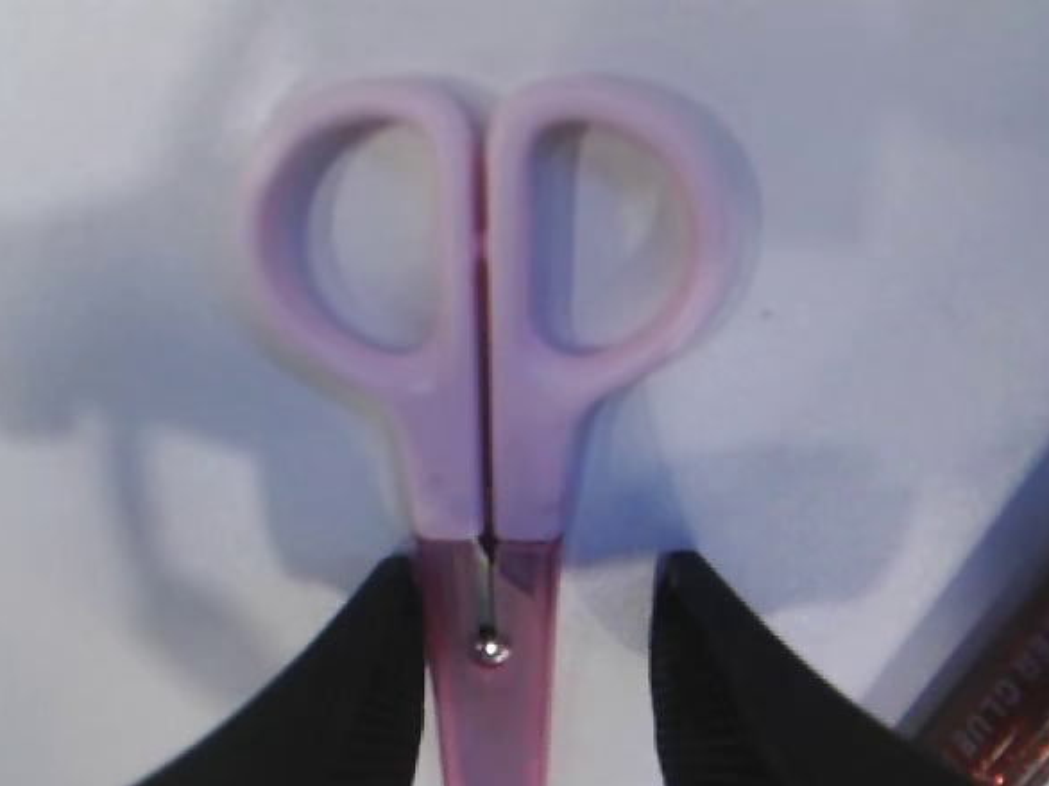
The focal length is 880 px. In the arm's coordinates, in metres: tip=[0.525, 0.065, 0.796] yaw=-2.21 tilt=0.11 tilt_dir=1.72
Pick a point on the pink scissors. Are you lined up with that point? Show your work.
Pink scissors: at (493, 450)
Where the gripper would land: (532, 580)
Gap right in the image ≈ -0.005 m
Gap up in the image ≈ 0.022 m
Image right, in the arm's axes = (cos(yaw), sin(yaw)) = (cos(-2.21), sin(-2.21)) = (-0.597, -0.803)
Image up, in the arm's axes = (-sin(yaw), cos(yaw)) = (0.803, -0.597)
Move = gap right × image right + gap up × image up = -0.005 × (-0.597, -0.803) + 0.022 × (0.803, -0.597) = (0.021, -0.009) m
Goal = tip + move = (0.525, 0.065) + (0.021, -0.009) = (0.546, 0.056) m
Length of the move = √(0.021² + (-0.009)²) = 0.023 m
Lined up (within 0.02 m)? 0.023 ≥ 0.02, so no
